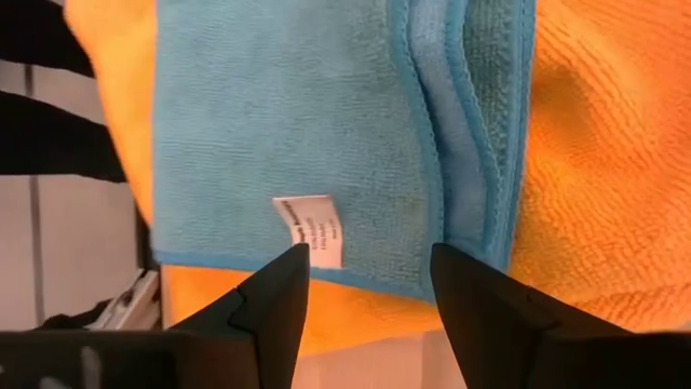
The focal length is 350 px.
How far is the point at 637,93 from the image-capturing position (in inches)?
3.86

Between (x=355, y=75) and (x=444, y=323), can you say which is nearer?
(x=444, y=323)

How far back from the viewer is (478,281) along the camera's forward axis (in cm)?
7.8

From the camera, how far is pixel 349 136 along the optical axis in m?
0.128

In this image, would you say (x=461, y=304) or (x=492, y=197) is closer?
(x=461, y=304)

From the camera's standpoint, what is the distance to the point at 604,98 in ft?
0.323

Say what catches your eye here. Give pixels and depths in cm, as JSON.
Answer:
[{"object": "white care label", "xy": [308, 229], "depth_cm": 13.4}]

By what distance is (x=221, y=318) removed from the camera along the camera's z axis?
6.1 centimetres

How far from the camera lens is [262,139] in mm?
143

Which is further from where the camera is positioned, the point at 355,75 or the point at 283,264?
the point at 355,75

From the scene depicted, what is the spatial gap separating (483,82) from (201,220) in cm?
12.1

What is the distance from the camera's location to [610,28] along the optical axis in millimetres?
102

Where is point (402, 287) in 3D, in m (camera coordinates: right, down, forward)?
(0.021, 0.032, 0.123)

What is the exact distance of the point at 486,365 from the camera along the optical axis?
75mm

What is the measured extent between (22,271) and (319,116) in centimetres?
233.4

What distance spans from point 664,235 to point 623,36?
0.058 metres

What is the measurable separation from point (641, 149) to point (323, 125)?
0.099 m

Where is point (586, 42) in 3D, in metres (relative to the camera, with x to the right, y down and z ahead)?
(0.071, -0.044, 0.100)
